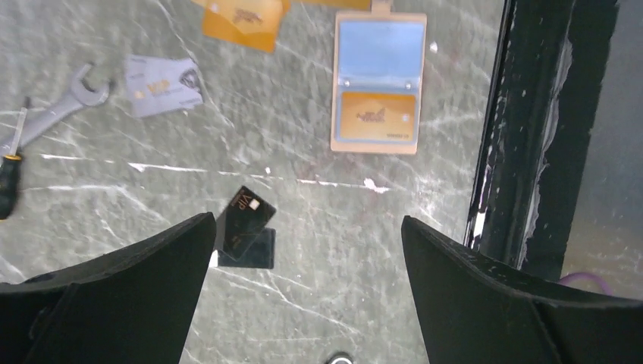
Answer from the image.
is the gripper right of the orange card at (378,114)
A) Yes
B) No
B

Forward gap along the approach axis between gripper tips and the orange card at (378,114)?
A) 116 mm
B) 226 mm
B

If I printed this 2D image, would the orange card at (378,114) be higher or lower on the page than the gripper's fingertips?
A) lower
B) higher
B

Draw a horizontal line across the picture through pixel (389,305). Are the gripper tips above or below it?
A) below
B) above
B

